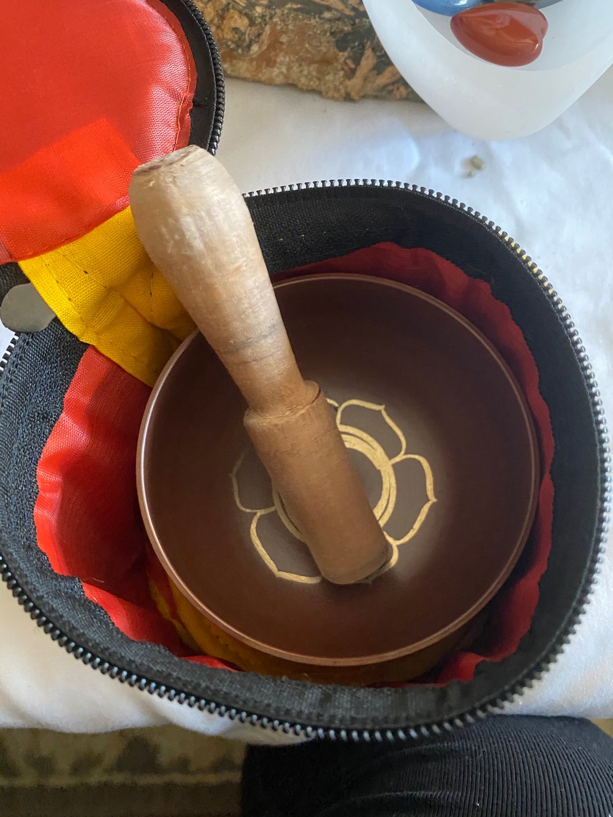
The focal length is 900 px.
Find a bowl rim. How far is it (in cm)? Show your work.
Position in the image: (358, 659)
Opposite edges: (165, 570), (531, 417)
Size in the image = sqrt((531 - 165)**2 + (570 - 417)**2) = 397 px
Real size ~ 11.4 cm
Distance from the camera = focal length * real size / size in the image = 900 * 11.4 / 397 = 25.8 cm
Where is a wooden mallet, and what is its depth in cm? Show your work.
Position in the image: (257, 355)
Opposite edges: (162, 159), (365, 577)
Size in the image = sqrt((365 - 162)**2 + (577 - 159)**2) = 465 px
Real size ~ 12.2 cm
Distance from the camera = focal length * real size / size in the image = 900 * 12.2 / 465 = 23.6 cm
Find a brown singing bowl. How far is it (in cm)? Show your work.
Position in the image: (406, 467)
Opposite edges: (183, 605), (507, 369)
Size in the image = sqrt((507 - 183)**2 + (605 - 369)**2) = 401 px
Real size ~ 12.6 cm
Distance from the camera = focal length * real size / size in the image = 900 * 12.6 / 401 = 28.3 cm
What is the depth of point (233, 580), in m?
0.279
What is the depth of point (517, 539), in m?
0.254
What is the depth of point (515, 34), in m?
0.261
